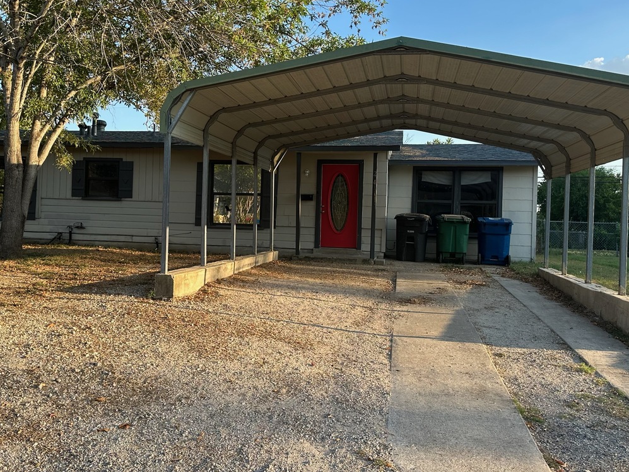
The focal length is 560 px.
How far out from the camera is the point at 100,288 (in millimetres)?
7174

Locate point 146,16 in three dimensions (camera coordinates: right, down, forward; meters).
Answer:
(-2.69, -3.52, 8.65)

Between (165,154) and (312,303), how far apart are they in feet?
8.86

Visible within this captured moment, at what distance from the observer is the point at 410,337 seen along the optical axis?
5.91m

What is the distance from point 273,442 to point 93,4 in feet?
25.6

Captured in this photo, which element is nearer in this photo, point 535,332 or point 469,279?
point 535,332

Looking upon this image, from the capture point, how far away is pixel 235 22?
9.40 m

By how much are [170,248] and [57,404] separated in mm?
10639

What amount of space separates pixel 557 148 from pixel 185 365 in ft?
25.7

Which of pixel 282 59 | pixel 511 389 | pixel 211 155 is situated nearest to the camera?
pixel 511 389

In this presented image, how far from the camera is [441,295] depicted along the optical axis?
340 inches

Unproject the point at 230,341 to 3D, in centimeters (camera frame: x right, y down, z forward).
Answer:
(-79, 99, 526)

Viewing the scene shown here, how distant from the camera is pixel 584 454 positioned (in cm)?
337

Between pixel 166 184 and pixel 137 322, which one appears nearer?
pixel 137 322

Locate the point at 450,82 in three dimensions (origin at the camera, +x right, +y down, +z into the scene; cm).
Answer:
(174, -198, 736)

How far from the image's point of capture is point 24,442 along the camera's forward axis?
301 cm

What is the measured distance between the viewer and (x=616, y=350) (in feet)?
19.1

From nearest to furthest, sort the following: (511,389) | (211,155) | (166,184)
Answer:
(511,389), (166,184), (211,155)

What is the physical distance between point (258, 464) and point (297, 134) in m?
8.24

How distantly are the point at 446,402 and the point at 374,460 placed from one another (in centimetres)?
113

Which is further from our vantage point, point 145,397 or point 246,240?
point 246,240

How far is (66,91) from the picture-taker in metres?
9.73

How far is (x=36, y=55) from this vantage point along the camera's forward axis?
8585mm
